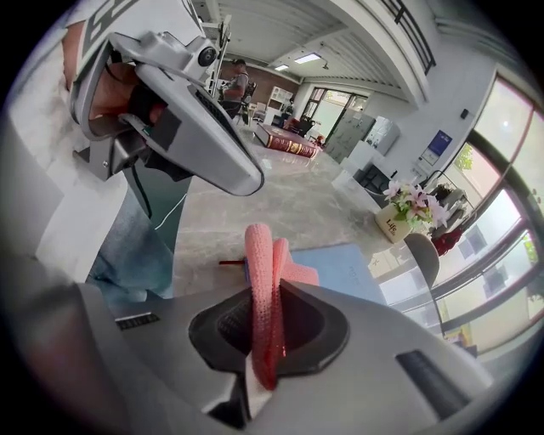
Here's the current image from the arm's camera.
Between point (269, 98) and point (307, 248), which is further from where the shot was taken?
point (269, 98)
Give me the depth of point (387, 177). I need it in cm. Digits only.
201.6
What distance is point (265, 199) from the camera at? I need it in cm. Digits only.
23.0
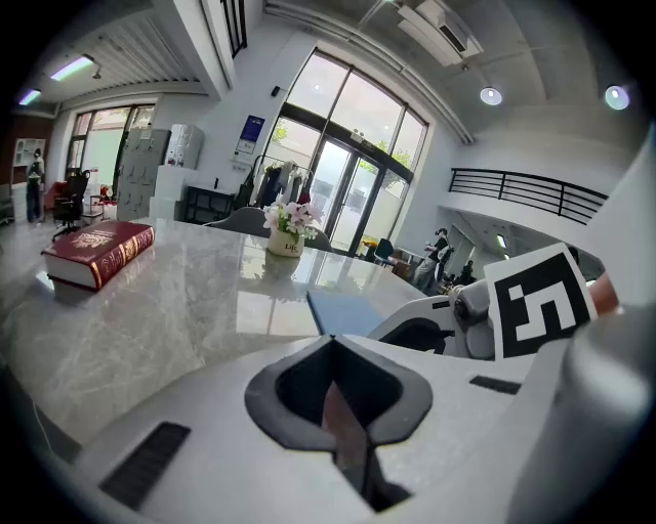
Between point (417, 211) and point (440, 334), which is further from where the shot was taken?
point (417, 211)
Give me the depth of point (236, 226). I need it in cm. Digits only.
99.1
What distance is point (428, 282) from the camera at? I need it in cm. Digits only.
347.9
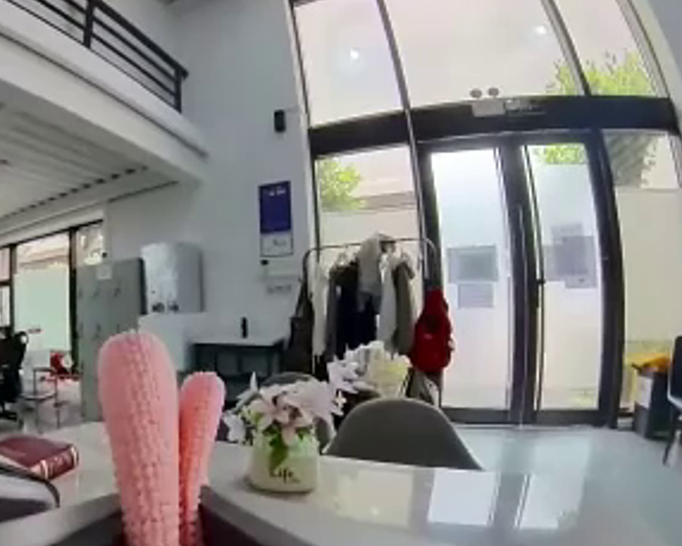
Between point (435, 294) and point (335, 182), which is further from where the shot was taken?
point (335, 182)
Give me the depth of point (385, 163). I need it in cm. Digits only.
347.9
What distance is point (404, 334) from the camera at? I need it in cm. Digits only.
271.2
